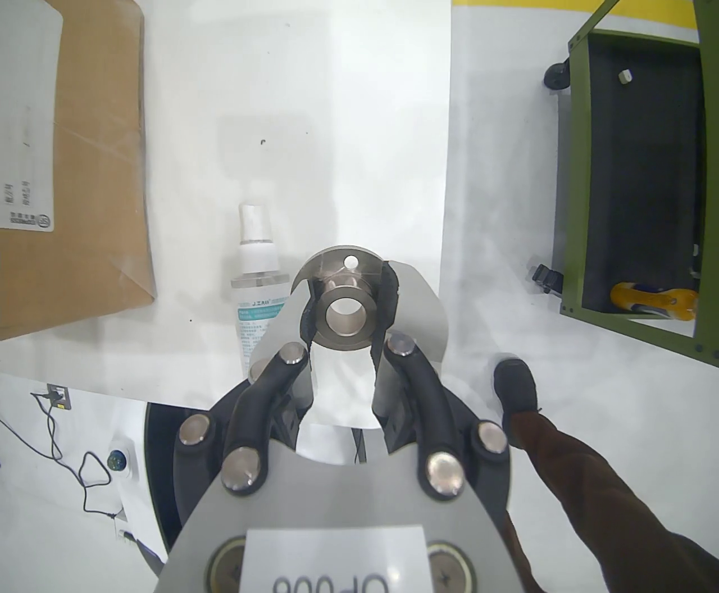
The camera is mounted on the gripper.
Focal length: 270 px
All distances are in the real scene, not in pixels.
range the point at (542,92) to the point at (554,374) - 837 mm.
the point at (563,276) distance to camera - 682 mm.
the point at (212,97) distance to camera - 196 mm.
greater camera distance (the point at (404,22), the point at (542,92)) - The point at (542,92).
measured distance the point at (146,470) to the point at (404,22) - 860 mm.
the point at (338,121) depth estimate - 185 mm.
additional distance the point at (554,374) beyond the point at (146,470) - 206 mm.
